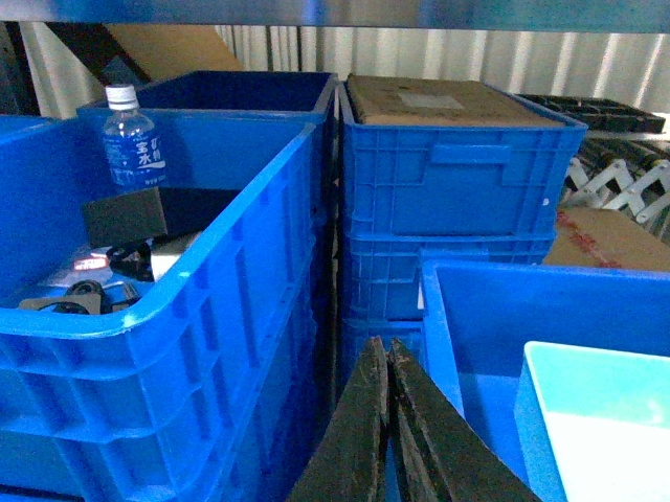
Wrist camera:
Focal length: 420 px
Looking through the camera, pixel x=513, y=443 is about 47.1 cm away.
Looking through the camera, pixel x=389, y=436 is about 9.8 cm away.
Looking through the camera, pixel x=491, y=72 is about 153.9 cm away.
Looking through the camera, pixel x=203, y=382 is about 25.3 cm away.
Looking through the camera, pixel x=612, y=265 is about 83.2 cm away.
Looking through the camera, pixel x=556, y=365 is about 47.3 cm away.
